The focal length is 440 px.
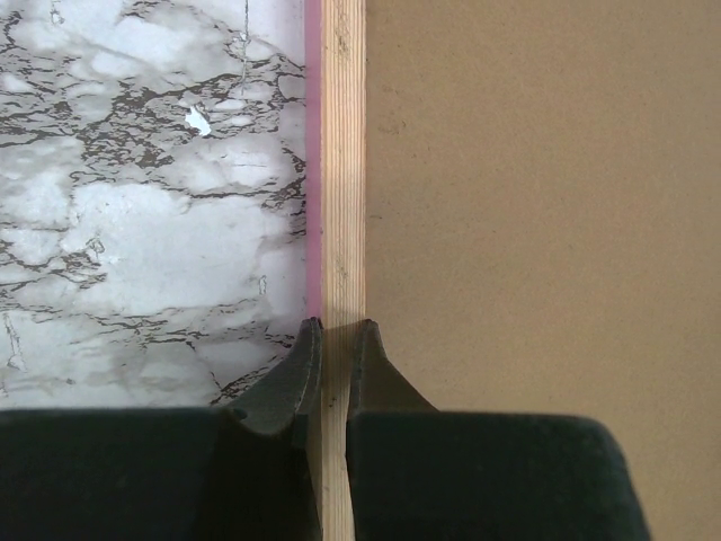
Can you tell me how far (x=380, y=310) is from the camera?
16.5cm

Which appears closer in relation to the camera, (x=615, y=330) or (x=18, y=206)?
(x=18, y=206)

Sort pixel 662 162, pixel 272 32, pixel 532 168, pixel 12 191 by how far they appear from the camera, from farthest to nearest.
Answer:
pixel 662 162, pixel 532 168, pixel 272 32, pixel 12 191

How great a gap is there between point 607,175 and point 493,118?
63mm

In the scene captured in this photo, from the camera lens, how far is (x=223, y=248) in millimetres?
148

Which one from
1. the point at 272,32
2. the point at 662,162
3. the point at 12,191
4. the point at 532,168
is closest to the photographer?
the point at 12,191

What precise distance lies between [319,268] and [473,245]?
0.067 metres

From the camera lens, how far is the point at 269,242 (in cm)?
15.4

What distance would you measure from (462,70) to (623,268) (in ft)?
0.382

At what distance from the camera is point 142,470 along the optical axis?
0.102ft

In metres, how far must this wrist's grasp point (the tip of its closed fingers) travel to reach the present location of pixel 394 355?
0.029

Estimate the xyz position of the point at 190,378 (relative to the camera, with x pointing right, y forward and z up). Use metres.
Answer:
(-0.058, 0.147, -0.034)

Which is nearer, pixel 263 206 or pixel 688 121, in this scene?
pixel 263 206

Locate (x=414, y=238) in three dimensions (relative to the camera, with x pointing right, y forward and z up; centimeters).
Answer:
(1.9, 16.6, 1.4)

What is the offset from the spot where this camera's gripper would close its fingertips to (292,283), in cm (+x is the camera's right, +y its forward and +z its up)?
(-1.9, 0.9, 1.6)

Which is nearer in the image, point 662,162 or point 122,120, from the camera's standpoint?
point 122,120

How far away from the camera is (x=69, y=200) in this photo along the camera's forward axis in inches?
5.15

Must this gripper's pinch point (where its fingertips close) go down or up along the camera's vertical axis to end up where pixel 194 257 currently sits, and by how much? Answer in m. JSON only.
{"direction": "up", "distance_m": 0.025}

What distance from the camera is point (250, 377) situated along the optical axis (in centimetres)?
15.5

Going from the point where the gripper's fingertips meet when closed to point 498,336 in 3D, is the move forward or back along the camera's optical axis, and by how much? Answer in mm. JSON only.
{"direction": "forward", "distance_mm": 33}

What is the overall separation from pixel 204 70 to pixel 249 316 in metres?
0.082

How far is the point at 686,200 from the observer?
0.208 metres

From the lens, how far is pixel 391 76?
0.516 feet

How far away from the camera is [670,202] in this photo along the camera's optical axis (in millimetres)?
206

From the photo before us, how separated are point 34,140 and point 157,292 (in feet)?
0.182

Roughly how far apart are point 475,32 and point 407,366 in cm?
13.0

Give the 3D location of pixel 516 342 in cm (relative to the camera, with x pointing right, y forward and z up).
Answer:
(6.4, 18.5, -2.8)
